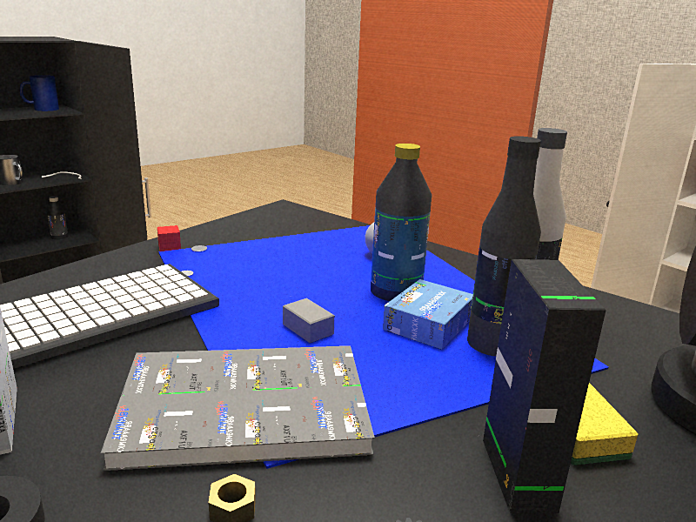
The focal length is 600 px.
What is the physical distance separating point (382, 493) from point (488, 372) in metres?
0.209

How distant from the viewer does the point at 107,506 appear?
44.4cm

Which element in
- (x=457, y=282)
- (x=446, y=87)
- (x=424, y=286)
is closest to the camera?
(x=424, y=286)

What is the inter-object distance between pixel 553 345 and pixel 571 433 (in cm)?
7.6

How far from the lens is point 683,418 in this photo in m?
0.552

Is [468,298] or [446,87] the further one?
[446,87]

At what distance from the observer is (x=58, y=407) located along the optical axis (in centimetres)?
54.8

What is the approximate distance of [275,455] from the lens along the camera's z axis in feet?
1.613

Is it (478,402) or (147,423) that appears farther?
(478,402)

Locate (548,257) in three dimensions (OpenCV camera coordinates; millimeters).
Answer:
(224, -3, 672)

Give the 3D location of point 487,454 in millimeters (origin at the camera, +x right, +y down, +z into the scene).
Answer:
(119, 165, 513)

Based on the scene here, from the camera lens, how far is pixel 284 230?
1002 millimetres

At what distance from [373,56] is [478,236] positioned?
0.690 m

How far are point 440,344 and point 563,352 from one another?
26.8 cm

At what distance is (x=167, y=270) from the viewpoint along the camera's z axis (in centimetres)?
79.1

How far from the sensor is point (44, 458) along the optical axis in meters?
0.487

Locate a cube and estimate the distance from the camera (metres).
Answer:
(169, 237), 0.890 metres

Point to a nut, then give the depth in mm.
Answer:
[229,492], 452 mm

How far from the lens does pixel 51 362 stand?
615 millimetres

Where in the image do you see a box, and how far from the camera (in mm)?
(540, 383), 408 mm

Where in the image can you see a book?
(238, 408)
